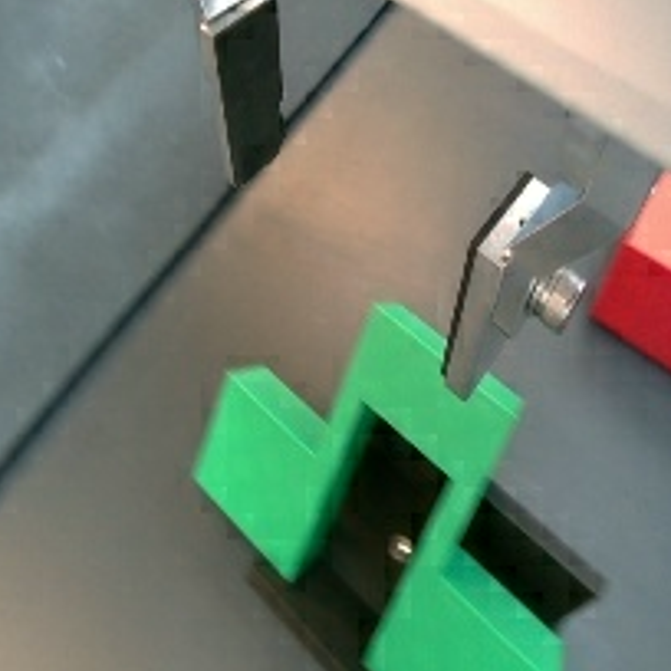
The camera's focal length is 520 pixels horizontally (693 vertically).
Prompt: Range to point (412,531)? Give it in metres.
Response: 0.253m

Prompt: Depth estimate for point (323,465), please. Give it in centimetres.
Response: 21.3cm

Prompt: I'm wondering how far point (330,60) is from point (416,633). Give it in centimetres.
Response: 30.9cm

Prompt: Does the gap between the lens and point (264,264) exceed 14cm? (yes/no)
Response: Yes

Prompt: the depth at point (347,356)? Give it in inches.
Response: 11.8in

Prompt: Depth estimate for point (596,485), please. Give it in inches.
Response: 10.4in

